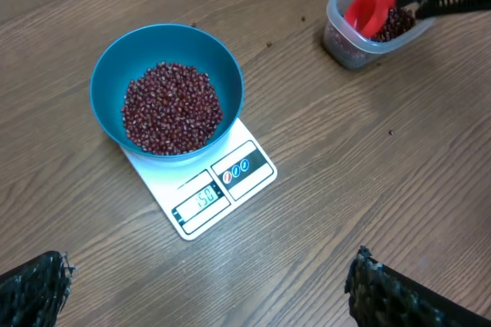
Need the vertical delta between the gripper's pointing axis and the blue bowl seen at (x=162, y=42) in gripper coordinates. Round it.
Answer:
Viewed through the wrist-mounted camera, the blue bowl is displaced vertically from the gripper's boresight by 2 inches up.
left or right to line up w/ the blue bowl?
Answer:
With respect to the fingers, the blue bowl is located on the left.
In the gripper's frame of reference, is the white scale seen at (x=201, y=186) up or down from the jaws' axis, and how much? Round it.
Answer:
The gripper's vertical error to the white scale seen at (x=201, y=186), expressed in its own frame, is 5 inches down.
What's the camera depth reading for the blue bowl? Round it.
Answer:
The photo places the blue bowl at a depth of 14 inches.
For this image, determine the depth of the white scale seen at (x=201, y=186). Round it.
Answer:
Along the camera's viewing axis, the white scale is 15 inches out.
